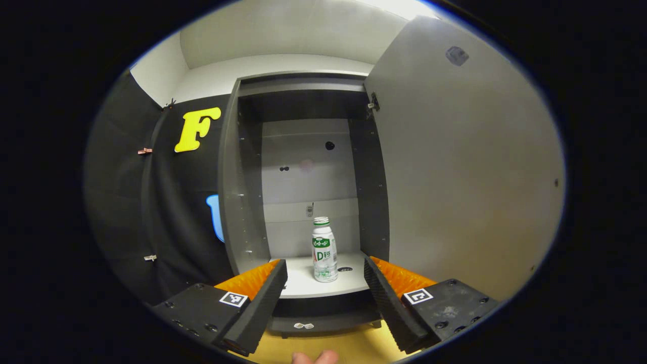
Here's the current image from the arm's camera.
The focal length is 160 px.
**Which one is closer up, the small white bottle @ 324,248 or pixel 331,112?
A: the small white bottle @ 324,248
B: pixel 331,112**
A

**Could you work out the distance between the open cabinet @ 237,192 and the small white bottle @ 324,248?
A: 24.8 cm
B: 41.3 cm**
A

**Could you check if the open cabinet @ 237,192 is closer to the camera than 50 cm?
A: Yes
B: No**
A

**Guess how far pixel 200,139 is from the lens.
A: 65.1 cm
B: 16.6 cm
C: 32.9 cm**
A

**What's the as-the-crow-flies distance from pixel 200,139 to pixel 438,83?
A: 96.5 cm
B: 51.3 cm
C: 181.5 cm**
A

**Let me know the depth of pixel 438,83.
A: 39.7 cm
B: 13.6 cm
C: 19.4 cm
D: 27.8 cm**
B

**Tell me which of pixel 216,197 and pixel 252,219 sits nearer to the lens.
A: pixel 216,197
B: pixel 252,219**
B

